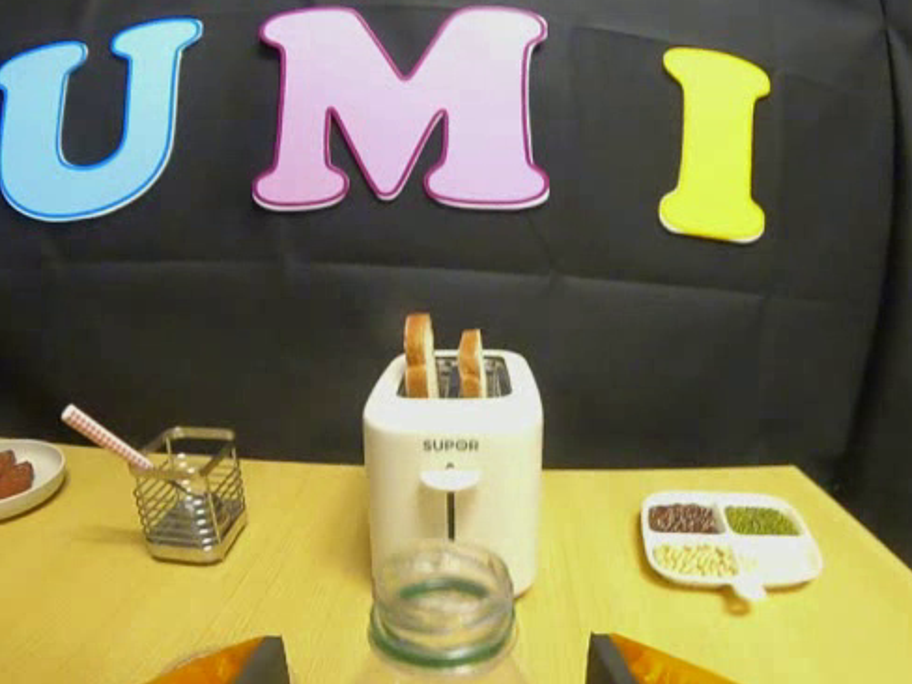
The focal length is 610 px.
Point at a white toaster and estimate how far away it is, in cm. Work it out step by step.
Pixel: (451, 445)
Endpoints: (367, 470), (541, 470)
Span in pixels = 541 - 367 = 174 px
Real span ~ 11.2 cm
Distance from the camera = focal length * real span / span in pixels = 610 * 11.2 / 174 = 39.3 cm
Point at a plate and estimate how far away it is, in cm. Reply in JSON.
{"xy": [750, 563], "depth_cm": 42.3}
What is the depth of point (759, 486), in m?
0.60
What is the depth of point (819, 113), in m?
0.64
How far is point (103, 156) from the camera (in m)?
0.63
